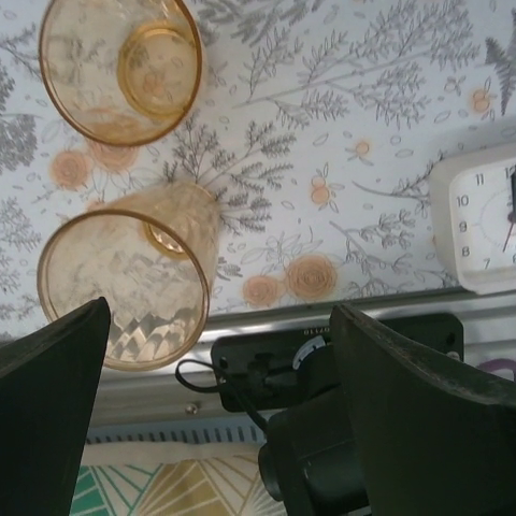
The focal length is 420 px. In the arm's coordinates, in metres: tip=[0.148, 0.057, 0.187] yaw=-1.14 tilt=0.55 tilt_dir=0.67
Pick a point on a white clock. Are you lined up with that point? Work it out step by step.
White clock: at (506, 220)
Where the gripper would land: (256, 203)
Gap right in the picture ≈ 0.164 m
Gap up in the picture ≈ 0.000 m
Picture right, in the arm's axes = (cos(yaw), sin(yaw)) = (cos(-1.14), sin(-1.14)) = (0.418, -0.909)
Picture up, in the arm's axes = (-sin(yaw), cos(yaw)) = (0.909, 0.418)
Move = gap right × picture right + gap up × picture up = 0.164 × (0.418, -0.909) + 0.000 × (0.909, 0.418) = (0.069, -0.149) m
Goal = tip + move = (0.148, 0.057) + (0.069, -0.149) = (0.217, -0.092) m
Length of the move = √(0.069² + (-0.149)²) = 0.164 m
Lined up (within 0.02 m)? 0.164 ≥ 0.02, so no
